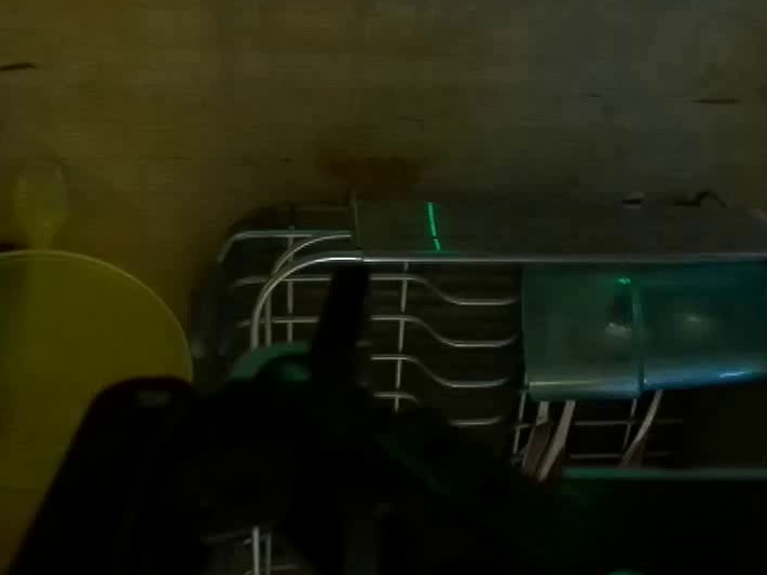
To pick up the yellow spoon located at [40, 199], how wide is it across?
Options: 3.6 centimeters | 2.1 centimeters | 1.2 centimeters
3.6 centimeters

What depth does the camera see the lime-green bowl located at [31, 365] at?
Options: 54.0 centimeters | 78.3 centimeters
54.0 centimeters

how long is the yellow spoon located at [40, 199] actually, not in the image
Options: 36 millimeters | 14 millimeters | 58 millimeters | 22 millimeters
58 millimeters

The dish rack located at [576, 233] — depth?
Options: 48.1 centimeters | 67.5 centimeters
48.1 centimeters

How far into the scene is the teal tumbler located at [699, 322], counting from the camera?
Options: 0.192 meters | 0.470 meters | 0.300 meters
0.470 meters

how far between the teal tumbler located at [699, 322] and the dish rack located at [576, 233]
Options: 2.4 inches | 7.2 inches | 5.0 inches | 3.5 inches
3.5 inches

